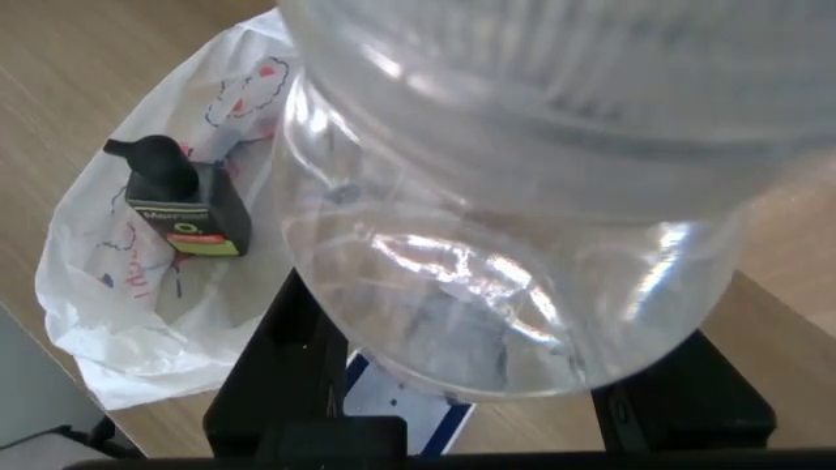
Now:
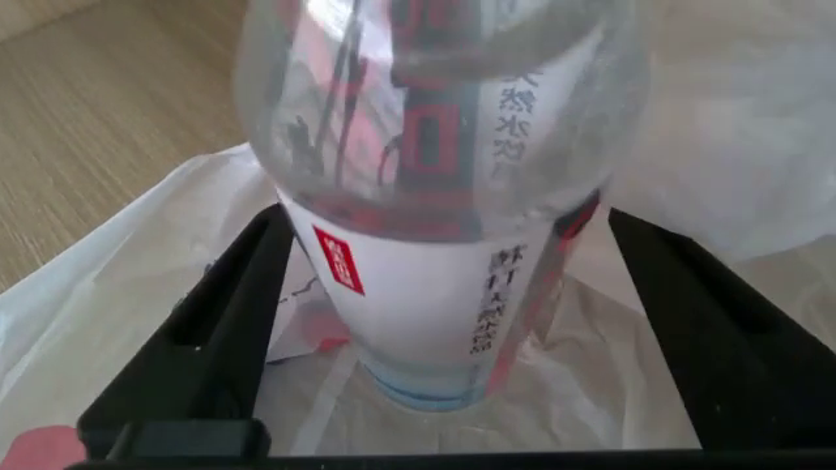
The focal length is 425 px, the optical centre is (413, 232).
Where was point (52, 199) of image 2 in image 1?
[115, 74]
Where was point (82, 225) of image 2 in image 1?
[139, 88]
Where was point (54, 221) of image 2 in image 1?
[121, 86]
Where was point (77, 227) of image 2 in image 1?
[136, 89]
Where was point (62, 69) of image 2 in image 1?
out of view
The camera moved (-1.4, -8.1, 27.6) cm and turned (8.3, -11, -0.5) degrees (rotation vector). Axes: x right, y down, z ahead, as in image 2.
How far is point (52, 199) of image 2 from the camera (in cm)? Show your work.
In image 1: (115, 74)
Lens distortion: small
With the camera's turn undone = (115, 74) rotated by (-8.3, 11, 0.5) degrees = (233, 151)
Disparity in x = 233 - 52 = 181 px
Pixels from centre = 233 - 413 = -180 px
Depth = (focal length * move right - pixels from centre * move ahead) / disparity = (425 * (-1.4) - (-180) * 27.6) / 181 = (-595 - (-4968)) / 181 = 4373 / 181 = 24.2 cm
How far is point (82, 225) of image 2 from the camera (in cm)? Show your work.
In image 1: (139, 88)
Lens distortion: small
With the camera's turn undone = (139, 88) rotated by (-8.3, 11, 0.5) degrees = (251, 162)
Disparity in x = 251 - 82 = 169 px
Pixels from centre = 251 - 413 = -162 px
Depth = (focal length * move right - pixels from centre * move ahead) / disparity = (425 * (-1.4) - (-162) * 27.6) / 169 = (-595 - (-4471.2)) / 169 = 3876.2 / 169 = 22.9 cm
